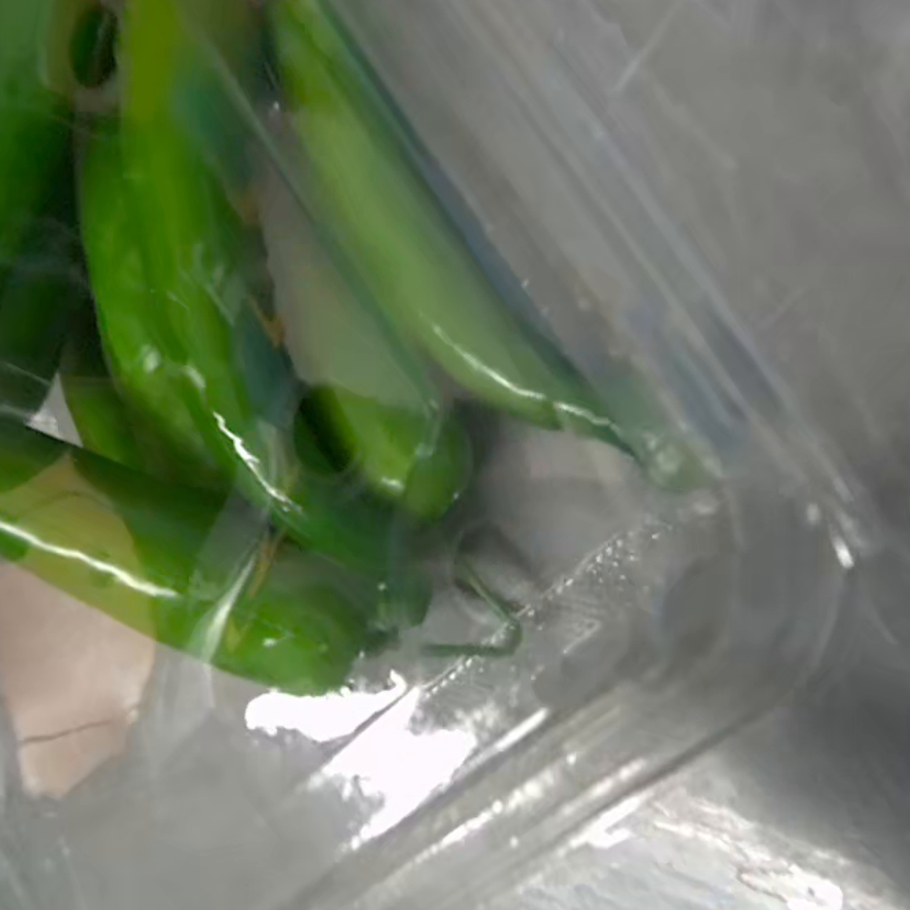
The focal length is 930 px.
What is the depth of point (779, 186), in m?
0.14
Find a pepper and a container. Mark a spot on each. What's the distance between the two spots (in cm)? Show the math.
Pepper: at (155, 549), depth ≈ 15.4 cm
Container: at (688, 538), depth ≈ 14.8 cm
Difference in the image plane ≈ 8.7 cm
Depth difference = 15.4 − 14.8 = 0.6 cm
Straight-line distance = √(difference in the image plane² + depth difference²) = √(8.7² + 0.6²) = 8.7 cm
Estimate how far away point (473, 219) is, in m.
0.16
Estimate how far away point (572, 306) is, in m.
0.15
